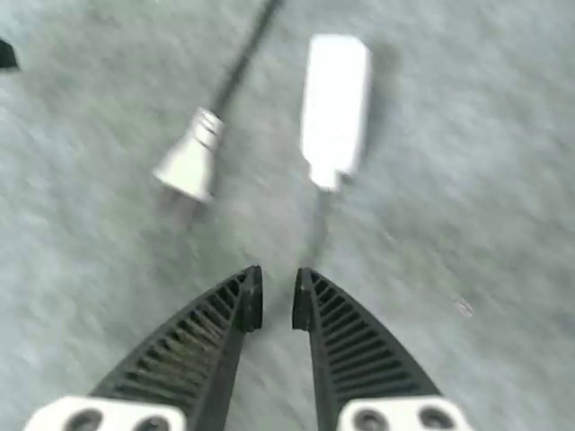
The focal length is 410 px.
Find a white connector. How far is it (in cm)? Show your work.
Pixel: (338, 81)
Endpoints: (303, 109), (366, 116)
Apparent span = √((366 − 303)² + (116 − 109)²) = 63 px
Real span ≈ 2.9 cm
Distance = focal length × real span / apparent span = 410 × 2.9 / 63 = 18.9 cm
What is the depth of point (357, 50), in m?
0.181
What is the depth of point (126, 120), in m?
0.221
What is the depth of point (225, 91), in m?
0.209
